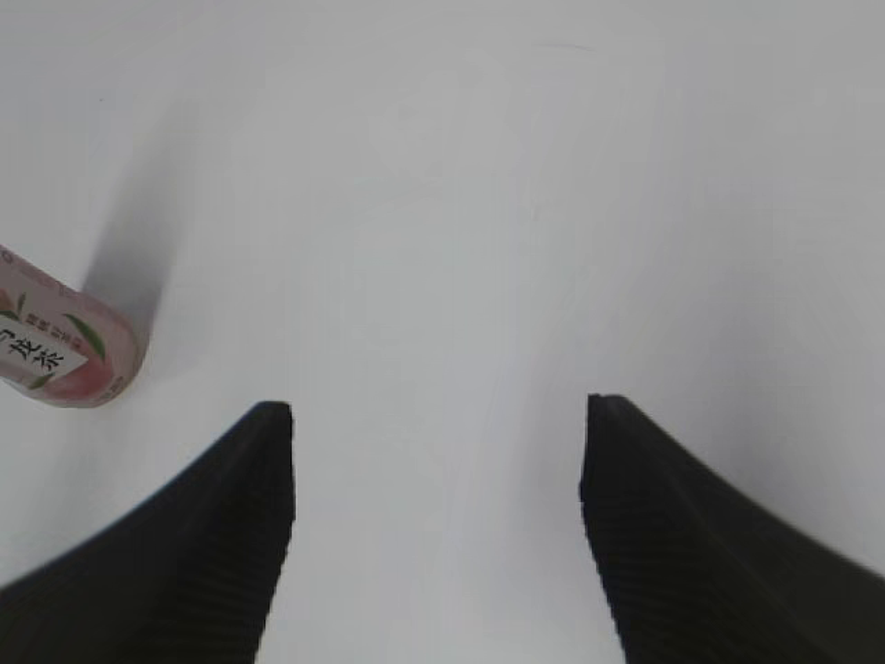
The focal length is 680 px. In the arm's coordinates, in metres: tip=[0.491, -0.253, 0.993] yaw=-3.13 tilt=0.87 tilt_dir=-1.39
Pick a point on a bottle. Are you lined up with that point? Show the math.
Bottle: at (69, 352)
Spot straight below the gripper: (522, 550)
Offset right in the picture ≈ -0.216 m
Offset up in the picture ≈ 0.098 m
Picture right, in the arm's axes = (cos(yaw), sin(yaw)) = (cos(-3.13), sin(-3.13)) = (-1.000, -0.012)
Picture up, in the arm's axes = (-sin(yaw), cos(yaw)) = (0.012, -1.000)
Move = offset right × picture right + offset up × picture up = -0.216 × (-1.000, -0.012) + 0.098 × (0.012, -1.000) = (0.217, -0.095) m
New position = tip + move = (0.491, -0.253) + (0.217, -0.095) = (0.708, -0.348) m
Length of the move = √(0.217² + (-0.095)²) = 0.237 m
Lined up (within 0.02 m)? 0.237 ≥ 0.02, so no
